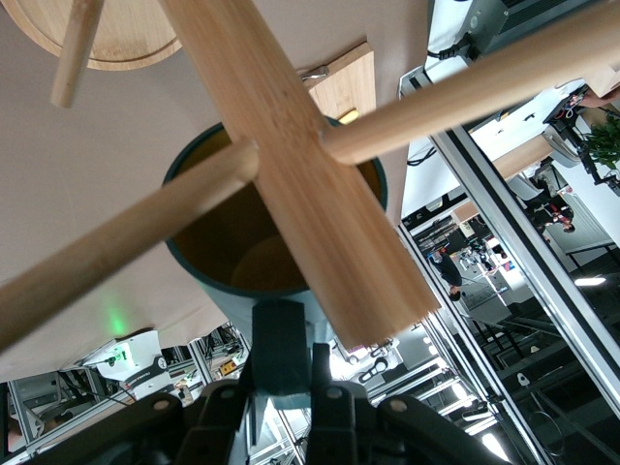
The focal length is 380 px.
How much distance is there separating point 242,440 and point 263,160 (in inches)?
3.13

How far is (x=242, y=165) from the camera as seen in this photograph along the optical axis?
0.288ft

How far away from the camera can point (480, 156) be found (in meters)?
0.546

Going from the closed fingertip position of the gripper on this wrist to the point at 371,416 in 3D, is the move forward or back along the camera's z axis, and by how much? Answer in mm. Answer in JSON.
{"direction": "back", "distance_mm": 52}

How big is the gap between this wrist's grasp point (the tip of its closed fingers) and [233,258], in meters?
0.062

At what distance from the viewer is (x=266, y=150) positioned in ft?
0.294

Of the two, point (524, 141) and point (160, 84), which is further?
point (524, 141)

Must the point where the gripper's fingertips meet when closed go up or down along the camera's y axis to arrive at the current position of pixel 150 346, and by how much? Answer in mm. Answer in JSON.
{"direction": "down", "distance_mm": 286}

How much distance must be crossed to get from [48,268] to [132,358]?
4.019 feet

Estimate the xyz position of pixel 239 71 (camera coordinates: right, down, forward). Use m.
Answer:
(-0.018, -0.042, 0.094)

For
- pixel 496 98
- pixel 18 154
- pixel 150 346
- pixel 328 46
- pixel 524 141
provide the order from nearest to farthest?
pixel 496 98
pixel 18 154
pixel 328 46
pixel 150 346
pixel 524 141

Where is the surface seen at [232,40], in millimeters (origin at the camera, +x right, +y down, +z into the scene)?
(-21, -51, 97)

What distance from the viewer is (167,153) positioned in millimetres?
464

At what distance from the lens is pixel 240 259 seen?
188 mm

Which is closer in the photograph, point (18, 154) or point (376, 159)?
point (376, 159)

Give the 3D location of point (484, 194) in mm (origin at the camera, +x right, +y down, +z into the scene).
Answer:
(246, -61, 535)

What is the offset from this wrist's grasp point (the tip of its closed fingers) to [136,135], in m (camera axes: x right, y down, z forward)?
(-0.184, -0.174, 0.246)

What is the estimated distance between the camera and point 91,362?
112.3 cm

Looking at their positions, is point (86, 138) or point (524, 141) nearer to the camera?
point (86, 138)

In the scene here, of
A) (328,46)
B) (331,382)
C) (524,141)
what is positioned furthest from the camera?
(524,141)

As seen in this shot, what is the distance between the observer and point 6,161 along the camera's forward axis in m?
0.355

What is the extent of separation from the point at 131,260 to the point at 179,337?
1.656m

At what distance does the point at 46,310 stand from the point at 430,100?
81 millimetres

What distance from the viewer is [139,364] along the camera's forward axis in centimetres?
112.7

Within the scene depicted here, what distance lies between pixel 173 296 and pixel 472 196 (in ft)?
2.662

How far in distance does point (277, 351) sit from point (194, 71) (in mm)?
343

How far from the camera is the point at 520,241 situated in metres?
0.516
